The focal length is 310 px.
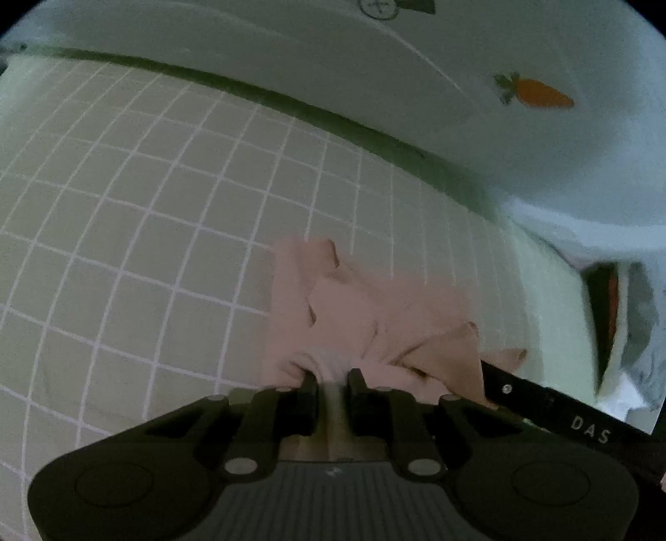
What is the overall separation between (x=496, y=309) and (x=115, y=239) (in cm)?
32.1

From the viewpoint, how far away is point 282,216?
0.195 meters

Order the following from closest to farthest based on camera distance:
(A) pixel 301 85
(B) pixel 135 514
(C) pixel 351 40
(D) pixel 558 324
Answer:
(B) pixel 135 514, (C) pixel 351 40, (A) pixel 301 85, (D) pixel 558 324

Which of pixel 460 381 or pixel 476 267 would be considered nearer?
pixel 460 381

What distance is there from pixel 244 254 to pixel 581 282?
25.98 inches

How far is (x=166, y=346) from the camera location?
13.6cm

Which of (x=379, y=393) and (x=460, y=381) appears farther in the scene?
(x=460, y=381)

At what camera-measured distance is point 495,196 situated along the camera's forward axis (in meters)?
0.342

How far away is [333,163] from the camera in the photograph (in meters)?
0.236

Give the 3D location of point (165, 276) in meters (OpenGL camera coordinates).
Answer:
(-0.090, 0.015, -0.147)

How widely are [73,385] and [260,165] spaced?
18.0 centimetres

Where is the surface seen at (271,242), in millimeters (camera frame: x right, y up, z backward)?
(-40, 37, -184)

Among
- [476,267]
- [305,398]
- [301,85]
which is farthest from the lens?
[476,267]

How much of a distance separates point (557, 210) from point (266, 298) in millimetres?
403

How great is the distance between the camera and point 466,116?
205mm

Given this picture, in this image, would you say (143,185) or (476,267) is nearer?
(143,185)

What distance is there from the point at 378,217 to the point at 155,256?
0.542ft

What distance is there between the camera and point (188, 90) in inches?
7.51

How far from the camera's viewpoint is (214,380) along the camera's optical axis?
0.466ft

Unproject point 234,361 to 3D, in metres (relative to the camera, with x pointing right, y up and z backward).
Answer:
(-0.052, -0.029, -0.150)

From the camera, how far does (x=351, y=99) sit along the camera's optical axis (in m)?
0.204

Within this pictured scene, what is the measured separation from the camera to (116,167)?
0.482 ft

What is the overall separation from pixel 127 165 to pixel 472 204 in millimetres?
347
